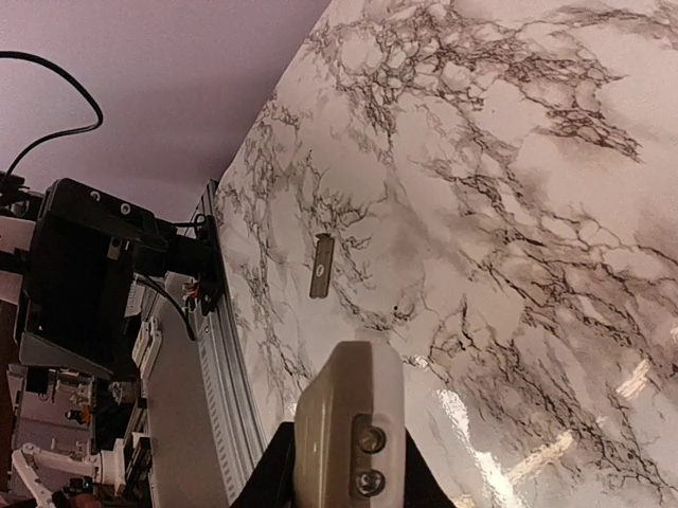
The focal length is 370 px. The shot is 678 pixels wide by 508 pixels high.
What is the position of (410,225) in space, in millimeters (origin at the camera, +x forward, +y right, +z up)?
(264, 58, 19)

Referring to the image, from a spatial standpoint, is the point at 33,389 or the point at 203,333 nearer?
the point at 203,333

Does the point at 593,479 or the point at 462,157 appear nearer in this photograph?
the point at 593,479

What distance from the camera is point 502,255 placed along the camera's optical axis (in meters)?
0.199

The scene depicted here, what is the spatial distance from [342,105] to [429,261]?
0.229m

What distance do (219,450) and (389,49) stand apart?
52.0 cm

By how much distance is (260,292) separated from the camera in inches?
16.68

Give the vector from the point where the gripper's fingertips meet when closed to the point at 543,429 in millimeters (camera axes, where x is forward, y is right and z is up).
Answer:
(57, 107, -40)

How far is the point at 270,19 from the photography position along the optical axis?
21.93 inches

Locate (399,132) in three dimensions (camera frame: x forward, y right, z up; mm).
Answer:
(299, 59, 102)

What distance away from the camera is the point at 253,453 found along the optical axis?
0.347m

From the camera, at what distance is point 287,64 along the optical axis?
1.993 ft

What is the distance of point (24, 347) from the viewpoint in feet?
0.468

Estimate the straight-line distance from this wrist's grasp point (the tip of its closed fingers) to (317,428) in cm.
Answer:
3.6

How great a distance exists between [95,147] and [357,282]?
0.610 metres

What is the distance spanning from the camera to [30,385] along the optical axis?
7.853 ft

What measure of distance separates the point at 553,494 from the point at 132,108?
0.759 metres

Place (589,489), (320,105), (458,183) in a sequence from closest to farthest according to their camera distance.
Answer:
(589,489) → (458,183) → (320,105)

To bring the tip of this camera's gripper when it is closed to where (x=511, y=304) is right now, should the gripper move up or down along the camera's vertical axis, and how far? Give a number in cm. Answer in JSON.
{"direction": "up", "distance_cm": 2.2}

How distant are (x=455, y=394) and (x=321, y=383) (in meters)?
0.164

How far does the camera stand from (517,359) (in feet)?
0.575

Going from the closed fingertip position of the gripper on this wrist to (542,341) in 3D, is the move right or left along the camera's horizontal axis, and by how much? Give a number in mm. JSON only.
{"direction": "right", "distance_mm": 109}

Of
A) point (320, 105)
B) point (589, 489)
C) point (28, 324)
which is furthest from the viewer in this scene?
point (320, 105)

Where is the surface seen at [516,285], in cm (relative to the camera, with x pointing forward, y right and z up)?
(18.8, 10.5, -1.9)

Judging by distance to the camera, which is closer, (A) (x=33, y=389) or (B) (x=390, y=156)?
(B) (x=390, y=156)

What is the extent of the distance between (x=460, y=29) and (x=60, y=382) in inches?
140.61

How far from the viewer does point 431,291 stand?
0.770 ft
